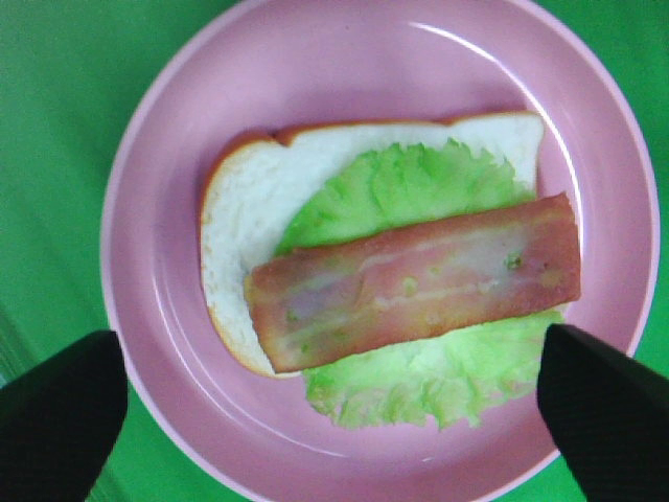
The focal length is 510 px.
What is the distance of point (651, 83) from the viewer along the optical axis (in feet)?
0.73

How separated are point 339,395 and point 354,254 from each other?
60 millimetres

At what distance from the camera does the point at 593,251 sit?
0.22 meters

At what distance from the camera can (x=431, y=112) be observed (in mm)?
207

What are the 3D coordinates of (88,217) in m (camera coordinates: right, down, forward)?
(-0.095, -0.004, 0.203)

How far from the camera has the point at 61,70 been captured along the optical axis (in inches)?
7.49

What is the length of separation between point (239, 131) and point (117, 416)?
0.11m

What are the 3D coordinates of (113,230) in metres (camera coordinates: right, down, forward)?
(-0.075, 0.001, 0.178)

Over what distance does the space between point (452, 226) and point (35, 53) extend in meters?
0.16

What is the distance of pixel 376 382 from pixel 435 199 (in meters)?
0.08

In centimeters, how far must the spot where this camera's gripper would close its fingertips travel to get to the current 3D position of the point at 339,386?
9.0

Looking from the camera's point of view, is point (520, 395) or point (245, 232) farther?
point (520, 395)

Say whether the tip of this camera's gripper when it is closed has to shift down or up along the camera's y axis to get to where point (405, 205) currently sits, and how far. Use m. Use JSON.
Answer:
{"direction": "up", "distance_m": 0.040}

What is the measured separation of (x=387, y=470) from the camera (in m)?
0.22

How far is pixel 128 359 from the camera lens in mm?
184

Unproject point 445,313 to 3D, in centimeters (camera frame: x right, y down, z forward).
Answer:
(4.2, 3.2, 19.2)

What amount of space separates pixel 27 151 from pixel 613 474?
206 millimetres

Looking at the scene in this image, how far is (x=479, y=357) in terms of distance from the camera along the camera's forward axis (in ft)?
0.69

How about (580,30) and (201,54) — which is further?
(580,30)

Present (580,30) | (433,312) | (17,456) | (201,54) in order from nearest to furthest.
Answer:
(17,456)
(201,54)
(433,312)
(580,30)

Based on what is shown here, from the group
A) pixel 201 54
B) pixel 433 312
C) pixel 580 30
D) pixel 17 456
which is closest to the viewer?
pixel 17 456

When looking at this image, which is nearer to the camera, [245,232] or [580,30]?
[245,232]

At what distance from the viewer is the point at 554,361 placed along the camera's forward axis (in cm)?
11.5

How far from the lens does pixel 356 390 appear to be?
20.6cm

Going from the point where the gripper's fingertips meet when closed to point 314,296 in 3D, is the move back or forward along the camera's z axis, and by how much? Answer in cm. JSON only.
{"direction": "forward", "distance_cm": 6.8}

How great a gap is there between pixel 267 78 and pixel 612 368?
0.479 ft

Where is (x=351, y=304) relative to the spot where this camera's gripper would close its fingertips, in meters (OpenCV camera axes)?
(0.007, -0.004, 0.068)
